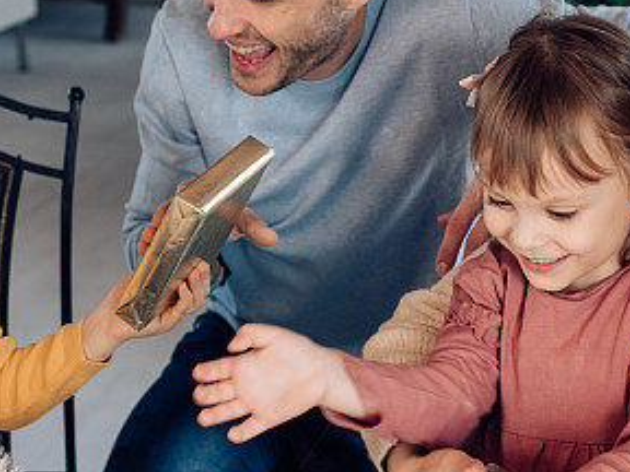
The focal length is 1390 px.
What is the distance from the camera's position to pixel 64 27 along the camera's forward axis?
20.8 feet

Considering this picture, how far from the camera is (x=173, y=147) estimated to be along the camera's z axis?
6.75 ft

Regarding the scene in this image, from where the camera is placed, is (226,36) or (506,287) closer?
(506,287)

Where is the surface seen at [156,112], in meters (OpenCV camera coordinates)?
(-0.23, -0.18, 2.05)

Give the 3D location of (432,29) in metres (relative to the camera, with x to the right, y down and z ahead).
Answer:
(0.17, -0.30, 1.98)

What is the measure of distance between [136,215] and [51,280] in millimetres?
1800

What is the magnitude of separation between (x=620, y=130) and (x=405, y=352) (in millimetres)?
332

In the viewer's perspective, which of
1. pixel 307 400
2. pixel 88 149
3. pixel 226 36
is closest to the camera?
pixel 307 400

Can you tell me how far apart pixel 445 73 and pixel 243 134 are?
0.30m

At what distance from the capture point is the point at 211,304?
2089mm

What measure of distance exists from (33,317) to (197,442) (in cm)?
174

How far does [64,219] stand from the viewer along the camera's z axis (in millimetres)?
1984

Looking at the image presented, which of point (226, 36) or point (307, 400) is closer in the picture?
point (307, 400)

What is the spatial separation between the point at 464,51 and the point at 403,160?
180mm

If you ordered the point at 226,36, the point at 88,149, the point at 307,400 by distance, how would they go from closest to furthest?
the point at 307,400
the point at 226,36
the point at 88,149

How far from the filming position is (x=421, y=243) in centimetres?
205

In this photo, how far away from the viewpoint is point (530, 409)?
1.39 m

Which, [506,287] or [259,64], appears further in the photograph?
[259,64]

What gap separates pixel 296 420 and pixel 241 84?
483 millimetres

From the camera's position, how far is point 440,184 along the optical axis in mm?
2029

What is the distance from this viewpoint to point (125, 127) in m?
4.95

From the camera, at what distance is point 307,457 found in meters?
2.00

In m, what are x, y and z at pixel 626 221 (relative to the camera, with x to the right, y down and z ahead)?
(0.30, -0.01, 1.36)
